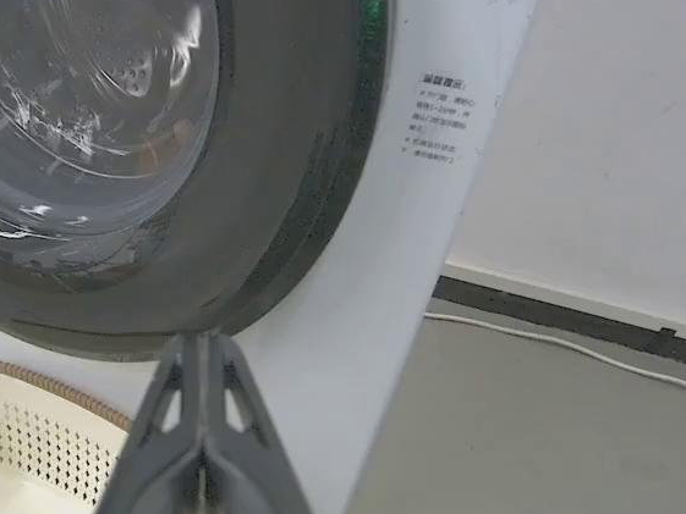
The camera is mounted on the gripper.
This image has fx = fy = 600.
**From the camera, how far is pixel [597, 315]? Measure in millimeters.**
1015 millimeters

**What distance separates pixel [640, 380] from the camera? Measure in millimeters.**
988 millimeters

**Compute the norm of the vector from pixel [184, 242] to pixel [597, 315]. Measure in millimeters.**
788 millimeters

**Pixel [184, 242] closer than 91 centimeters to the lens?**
yes

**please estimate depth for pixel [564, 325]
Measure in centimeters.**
104 centimeters

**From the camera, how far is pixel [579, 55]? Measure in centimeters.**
86 centimeters

